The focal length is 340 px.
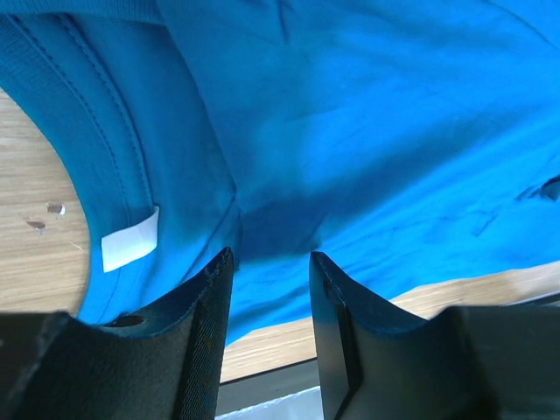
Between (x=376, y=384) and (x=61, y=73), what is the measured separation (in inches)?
3.98

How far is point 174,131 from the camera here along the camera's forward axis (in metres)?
0.111

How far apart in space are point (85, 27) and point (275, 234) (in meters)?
0.104

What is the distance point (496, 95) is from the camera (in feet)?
0.427

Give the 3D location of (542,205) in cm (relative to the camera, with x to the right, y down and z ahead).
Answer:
(17.2, -0.4, 22.4)

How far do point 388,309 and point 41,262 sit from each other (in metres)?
0.135

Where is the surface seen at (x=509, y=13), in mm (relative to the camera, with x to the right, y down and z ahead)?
(73, -64, 109)

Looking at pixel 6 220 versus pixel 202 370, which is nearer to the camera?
pixel 202 370

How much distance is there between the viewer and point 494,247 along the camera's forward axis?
0.262 metres

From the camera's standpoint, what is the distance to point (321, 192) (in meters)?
0.150

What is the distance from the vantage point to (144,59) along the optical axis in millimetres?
91

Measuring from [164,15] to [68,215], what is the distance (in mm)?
81

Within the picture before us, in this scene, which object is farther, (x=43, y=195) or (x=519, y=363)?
(x=43, y=195)

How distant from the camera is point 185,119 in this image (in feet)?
0.359

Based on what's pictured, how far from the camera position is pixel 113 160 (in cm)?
10.9

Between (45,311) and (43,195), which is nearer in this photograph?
(43,195)

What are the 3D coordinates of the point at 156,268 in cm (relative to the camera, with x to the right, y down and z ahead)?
(-5.8, 2.6, 15.9)

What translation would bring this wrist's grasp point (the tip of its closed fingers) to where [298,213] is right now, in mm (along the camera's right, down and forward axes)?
(11, -18, 6)

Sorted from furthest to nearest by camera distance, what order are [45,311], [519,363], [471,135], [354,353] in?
[45,311], [471,135], [354,353], [519,363]

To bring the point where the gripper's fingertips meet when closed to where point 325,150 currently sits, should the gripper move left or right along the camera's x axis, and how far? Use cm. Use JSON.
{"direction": "right", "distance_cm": 2.0}

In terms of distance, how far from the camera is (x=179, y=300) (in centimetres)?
8.8

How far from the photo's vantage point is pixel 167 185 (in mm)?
126

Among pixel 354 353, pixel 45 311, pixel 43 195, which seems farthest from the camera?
pixel 45 311

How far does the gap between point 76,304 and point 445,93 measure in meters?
0.188

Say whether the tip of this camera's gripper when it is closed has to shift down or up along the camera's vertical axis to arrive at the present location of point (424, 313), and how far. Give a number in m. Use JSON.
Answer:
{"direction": "down", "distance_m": 0.094}

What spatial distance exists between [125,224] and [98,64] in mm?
61

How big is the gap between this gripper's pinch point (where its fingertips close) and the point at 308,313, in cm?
10.1
